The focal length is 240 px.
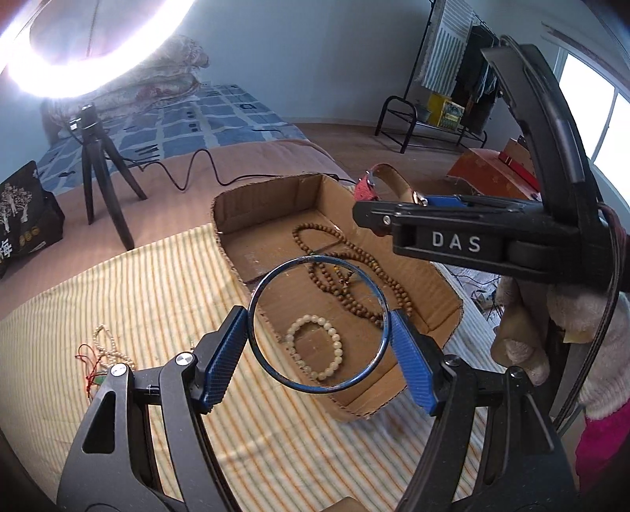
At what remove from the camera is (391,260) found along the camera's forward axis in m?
0.286

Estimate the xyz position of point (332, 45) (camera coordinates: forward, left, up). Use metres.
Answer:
(1.247, -0.117, 1.422)

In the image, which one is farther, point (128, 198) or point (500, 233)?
point (128, 198)

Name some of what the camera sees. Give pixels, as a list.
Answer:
- window (591, 117)

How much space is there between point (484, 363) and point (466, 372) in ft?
0.869

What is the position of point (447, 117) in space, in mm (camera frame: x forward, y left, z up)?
(1648, -1141, 1136)

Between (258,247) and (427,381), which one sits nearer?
(427,381)

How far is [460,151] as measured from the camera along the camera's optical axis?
2244 millimetres

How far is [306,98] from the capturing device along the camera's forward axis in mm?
1530

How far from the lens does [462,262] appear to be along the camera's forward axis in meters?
0.083

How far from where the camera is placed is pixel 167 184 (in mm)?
365

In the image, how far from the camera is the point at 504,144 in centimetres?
194.3

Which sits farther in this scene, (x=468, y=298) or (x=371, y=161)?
(x=371, y=161)

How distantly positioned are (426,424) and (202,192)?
44.4 centimetres

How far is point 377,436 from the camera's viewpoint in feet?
0.559

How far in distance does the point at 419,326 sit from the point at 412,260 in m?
0.079

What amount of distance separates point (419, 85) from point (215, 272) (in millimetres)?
2138

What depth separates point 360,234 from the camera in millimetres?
315
